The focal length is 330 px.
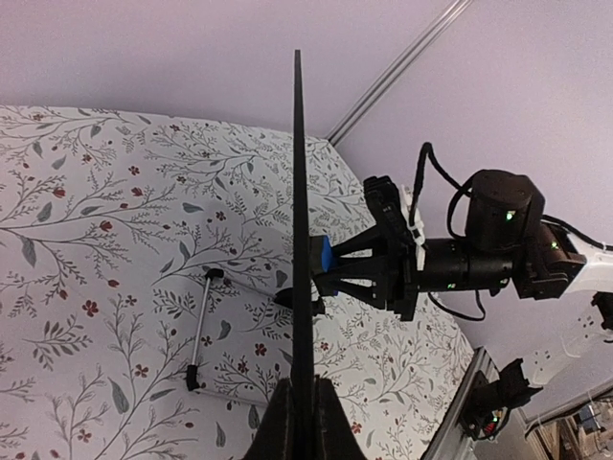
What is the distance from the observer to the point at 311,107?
2.584 ft

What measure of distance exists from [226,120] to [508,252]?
58.3cm

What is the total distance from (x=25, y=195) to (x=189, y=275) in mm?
222

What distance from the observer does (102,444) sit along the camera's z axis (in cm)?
19.8

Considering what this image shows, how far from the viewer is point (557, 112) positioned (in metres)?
0.576

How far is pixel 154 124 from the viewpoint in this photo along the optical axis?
0.492 metres

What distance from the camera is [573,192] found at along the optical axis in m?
0.578

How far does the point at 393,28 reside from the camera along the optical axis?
0.664m

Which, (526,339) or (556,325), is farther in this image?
(526,339)

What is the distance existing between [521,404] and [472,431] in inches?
4.27

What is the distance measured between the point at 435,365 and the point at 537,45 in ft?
2.565

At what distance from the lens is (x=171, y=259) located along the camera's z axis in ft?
1.205

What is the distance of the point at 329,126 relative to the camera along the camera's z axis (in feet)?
2.970

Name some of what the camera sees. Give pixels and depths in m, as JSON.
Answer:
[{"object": "whiteboard", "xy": [301, 211], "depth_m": 0.130}, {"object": "thin metal stand bar", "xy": [199, 331], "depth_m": 0.331}]

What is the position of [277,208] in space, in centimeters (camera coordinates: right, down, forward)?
(-4.5, -3.0, 56.2)

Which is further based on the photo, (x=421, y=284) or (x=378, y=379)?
(x=378, y=379)

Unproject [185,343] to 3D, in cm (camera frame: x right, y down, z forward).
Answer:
(-12.4, 12.4, 31.3)

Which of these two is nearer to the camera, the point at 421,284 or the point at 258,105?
the point at 421,284
